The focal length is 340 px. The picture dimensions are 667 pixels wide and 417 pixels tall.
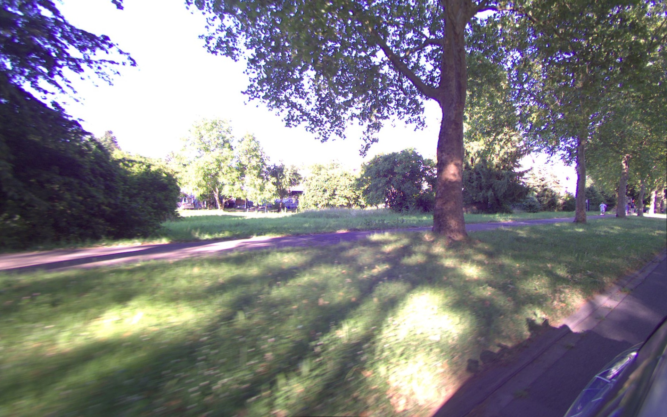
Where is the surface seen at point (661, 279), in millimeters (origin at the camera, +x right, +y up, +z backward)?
(6645, -1437, -6885)

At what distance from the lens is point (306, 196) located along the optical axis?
50.1 metres

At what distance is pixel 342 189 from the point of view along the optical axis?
5097cm

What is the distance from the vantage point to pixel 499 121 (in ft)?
78.7

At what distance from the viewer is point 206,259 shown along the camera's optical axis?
254 inches

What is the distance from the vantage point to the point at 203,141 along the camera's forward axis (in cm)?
4601

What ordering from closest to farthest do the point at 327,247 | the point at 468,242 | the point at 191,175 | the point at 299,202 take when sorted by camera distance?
the point at 327,247 < the point at 468,242 < the point at 191,175 < the point at 299,202

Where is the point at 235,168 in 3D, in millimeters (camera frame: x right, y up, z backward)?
(-12826, 4777, -47232)

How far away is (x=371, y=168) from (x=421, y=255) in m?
28.8

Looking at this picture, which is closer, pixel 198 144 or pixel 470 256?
pixel 470 256

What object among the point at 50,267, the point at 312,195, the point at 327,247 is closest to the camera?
the point at 50,267

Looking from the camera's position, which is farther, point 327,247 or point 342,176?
point 342,176

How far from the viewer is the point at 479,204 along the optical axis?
145ft

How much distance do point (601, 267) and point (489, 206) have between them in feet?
135

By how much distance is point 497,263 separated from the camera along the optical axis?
7262 millimetres

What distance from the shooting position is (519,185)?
41.0 meters

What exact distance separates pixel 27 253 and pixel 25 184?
3.64m

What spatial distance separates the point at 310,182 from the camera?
50.6m

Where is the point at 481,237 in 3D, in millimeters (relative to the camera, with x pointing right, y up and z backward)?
(4662, -970, -10567)

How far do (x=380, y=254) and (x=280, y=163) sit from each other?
1930 inches

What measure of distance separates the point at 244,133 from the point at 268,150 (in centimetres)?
429

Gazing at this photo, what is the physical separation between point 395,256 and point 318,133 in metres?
9.68

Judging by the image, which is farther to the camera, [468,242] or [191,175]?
[191,175]
